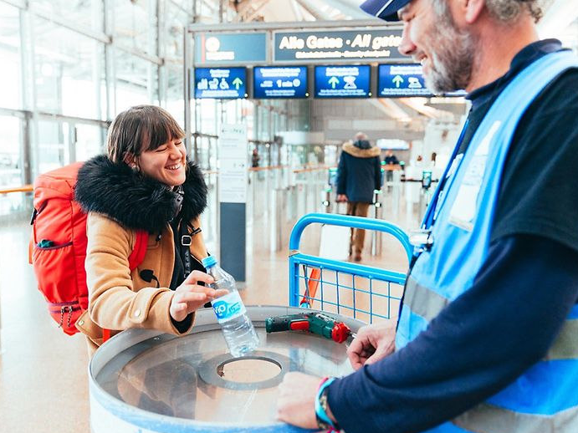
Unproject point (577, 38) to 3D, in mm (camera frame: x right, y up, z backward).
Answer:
(12445, 7668, -23016)

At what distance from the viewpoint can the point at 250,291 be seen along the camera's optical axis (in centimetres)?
520

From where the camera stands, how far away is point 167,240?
168 cm

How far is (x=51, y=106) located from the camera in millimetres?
9634

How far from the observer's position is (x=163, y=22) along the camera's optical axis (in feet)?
44.4

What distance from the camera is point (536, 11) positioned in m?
0.87

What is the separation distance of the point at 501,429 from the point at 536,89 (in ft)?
1.66

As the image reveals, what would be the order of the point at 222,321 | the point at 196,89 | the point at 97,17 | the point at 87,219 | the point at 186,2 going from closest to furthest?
the point at 222,321 → the point at 87,219 → the point at 196,89 → the point at 97,17 → the point at 186,2

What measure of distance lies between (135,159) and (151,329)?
53 centimetres

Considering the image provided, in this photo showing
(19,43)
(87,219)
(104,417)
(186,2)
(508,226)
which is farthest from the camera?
(186,2)

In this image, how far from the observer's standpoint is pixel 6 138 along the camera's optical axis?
345 inches

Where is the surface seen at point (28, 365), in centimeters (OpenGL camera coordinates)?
(-166, -95, -339)

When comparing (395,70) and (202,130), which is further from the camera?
(202,130)

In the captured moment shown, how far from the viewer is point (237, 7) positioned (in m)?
18.3

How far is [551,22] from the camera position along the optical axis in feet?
25.2

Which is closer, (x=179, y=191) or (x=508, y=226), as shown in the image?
(x=508, y=226)

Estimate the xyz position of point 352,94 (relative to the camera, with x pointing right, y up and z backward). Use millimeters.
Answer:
(866, 1671, -7265)

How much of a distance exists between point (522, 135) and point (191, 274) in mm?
835

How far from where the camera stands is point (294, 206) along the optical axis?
981 centimetres

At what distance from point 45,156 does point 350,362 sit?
9.63m

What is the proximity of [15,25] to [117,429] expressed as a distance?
374 inches

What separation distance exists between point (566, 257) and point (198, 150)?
1501 cm

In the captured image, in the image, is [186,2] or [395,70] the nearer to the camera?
[395,70]
